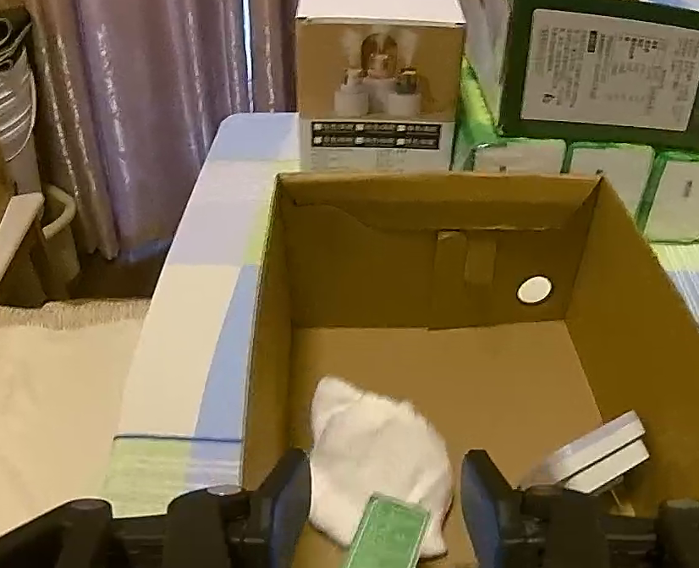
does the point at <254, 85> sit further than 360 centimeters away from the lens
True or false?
false

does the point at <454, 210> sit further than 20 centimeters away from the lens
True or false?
true

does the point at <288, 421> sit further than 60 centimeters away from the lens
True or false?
false

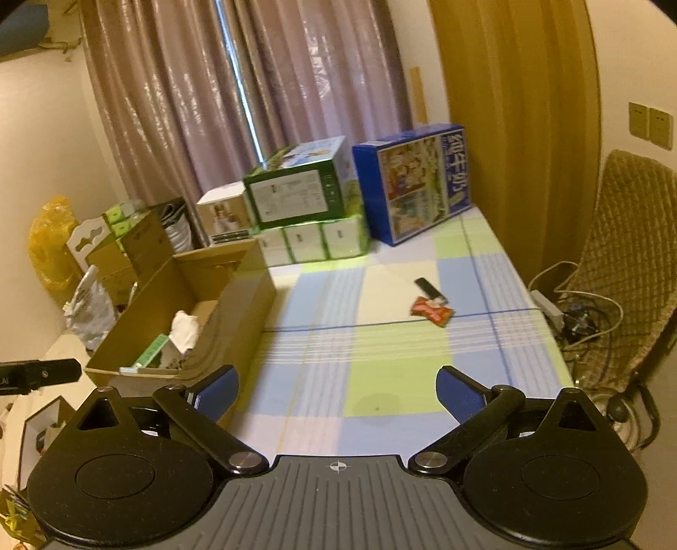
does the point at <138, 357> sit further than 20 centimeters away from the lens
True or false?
true

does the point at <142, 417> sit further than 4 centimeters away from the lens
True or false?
true

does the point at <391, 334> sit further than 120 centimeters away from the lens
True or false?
false

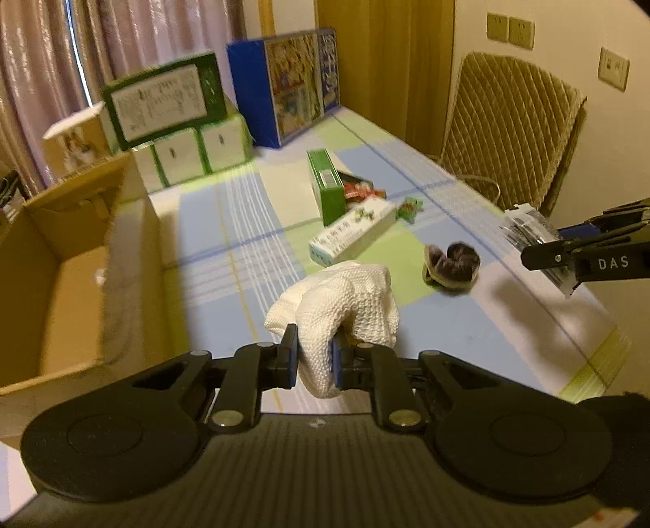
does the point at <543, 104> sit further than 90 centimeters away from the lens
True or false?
false

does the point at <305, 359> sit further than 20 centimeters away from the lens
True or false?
false

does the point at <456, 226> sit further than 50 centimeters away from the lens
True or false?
false

